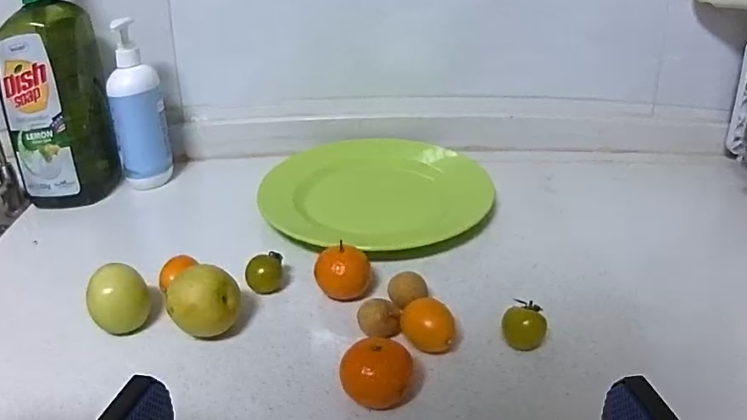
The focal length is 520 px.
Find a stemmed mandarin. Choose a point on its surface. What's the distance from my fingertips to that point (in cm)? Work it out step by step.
Where the fingertips would meet: at (392, 366), depth ≈ 12.9 cm
Stemmed mandarin: at (343, 274), depth ≈ 36.2 cm
Forward = object depth − fingertip depth = 36.2 − 12.9 = 23.3 cm
Right of the fingertips ≈ -3.2 cm
Down from the fingertips ≈ 0.0 cm
Total distance = √(forward² + right² + down²) = √(23.3² + (-3.2)² + 0.0²) = 23.5 cm
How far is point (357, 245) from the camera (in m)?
0.405
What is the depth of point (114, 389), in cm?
29.4
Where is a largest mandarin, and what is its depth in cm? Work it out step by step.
Position in the image: (377, 372)
Edge pixels: (342, 356), (410, 390)
Span in pixels = √((410 − 342)² + (390 − 356)²) = 76 px
Actual span ≈ 4.2 cm
Depth = focal length × actual span ÷ span in pixels = 520 × 4.2 ÷ 76 = 28.7 cm
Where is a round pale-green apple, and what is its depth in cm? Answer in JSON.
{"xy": [119, 298], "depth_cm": 32.5}
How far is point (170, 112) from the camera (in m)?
0.588
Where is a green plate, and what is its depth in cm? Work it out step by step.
Position in the image: (377, 196)
Edge pixels: (256, 197), (495, 197)
Span in pixels = 495 − 256 = 239 px
Actual span ≈ 22.1 cm
Depth = focal length × actual span ÷ span in pixels = 520 × 22.1 ÷ 239 = 48.1 cm
